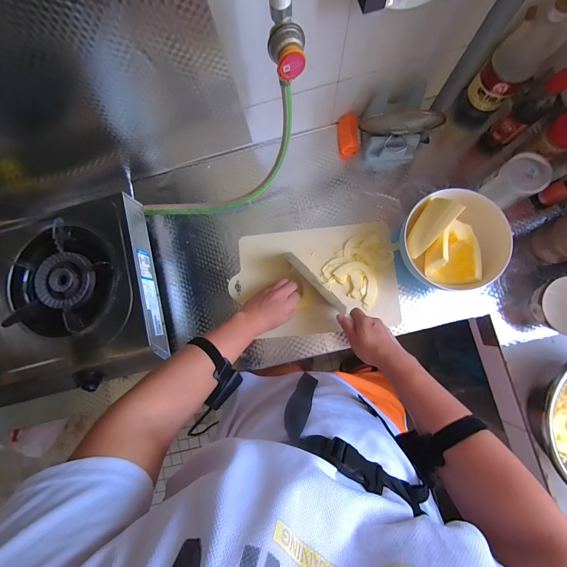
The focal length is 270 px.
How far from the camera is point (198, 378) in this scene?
15.07 inches

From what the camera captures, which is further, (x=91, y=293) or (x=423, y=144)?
(x=423, y=144)

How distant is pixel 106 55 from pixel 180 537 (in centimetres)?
103.4

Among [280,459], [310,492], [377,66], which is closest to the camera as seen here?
[310,492]

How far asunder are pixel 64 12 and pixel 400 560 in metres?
1.15

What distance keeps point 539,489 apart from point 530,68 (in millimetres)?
694

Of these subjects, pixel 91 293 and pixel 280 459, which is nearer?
pixel 280 459

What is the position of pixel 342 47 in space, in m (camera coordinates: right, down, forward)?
(0.100, -0.402, 0.457)

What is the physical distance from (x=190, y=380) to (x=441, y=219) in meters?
0.51

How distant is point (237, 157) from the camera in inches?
25.47

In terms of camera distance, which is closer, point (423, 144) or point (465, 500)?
point (465, 500)

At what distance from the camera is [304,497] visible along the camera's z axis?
21.0cm

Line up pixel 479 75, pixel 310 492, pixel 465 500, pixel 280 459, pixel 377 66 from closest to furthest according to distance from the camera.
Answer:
pixel 310 492, pixel 280 459, pixel 465 500, pixel 377 66, pixel 479 75

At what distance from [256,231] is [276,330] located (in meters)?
0.33

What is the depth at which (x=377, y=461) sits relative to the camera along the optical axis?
0.29 meters

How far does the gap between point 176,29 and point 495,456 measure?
1.05m

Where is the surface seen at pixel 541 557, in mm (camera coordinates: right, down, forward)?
(244, 258, 253)

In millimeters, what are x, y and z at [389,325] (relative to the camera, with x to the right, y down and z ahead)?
(232, 92, 587)

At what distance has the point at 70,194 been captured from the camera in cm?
67.7

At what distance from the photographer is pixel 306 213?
82.3 centimetres

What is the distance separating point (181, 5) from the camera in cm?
63.0

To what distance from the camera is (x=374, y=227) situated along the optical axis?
0.60m

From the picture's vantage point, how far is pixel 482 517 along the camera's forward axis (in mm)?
295
